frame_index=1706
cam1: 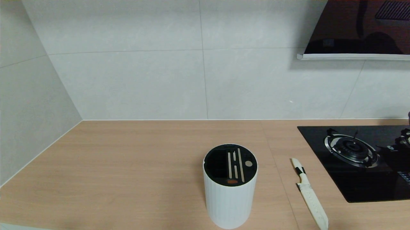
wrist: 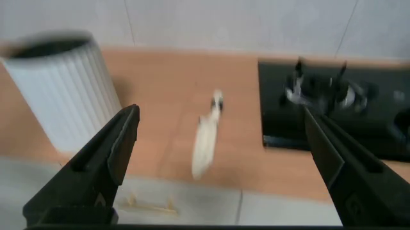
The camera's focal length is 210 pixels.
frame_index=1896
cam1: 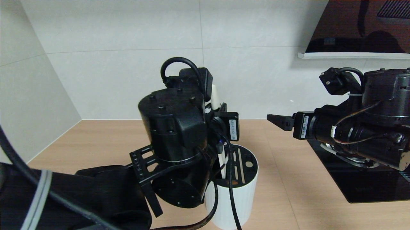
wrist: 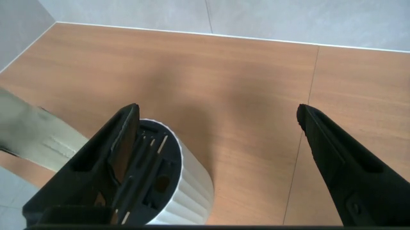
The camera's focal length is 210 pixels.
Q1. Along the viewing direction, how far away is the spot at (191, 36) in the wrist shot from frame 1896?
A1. 707mm.

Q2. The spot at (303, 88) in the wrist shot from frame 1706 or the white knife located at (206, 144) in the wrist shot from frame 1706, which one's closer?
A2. The white knife located at (206, 144) in the wrist shot from frame 1706.

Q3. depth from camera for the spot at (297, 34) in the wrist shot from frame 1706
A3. 775mm.

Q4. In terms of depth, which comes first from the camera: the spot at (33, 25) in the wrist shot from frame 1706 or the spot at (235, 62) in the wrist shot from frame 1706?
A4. The spot at (235, 62) in the wrist shot from frame 1706.

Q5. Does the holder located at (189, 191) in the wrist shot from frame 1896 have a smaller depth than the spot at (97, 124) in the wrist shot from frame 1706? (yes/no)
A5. Yes.

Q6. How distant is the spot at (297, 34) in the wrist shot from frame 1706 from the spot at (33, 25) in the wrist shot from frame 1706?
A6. 1087mm.

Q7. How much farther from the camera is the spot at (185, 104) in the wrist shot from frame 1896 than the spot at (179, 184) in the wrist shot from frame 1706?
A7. 171mm.

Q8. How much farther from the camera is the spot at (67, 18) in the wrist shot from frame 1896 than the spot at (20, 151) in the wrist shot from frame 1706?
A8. 477mm.

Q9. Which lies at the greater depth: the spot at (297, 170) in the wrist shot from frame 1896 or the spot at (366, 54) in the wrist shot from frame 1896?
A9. The spot at (366, 54) in the wrist shot from frame 1896.

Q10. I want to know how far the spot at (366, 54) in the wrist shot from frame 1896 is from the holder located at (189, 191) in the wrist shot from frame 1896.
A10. 564mm.

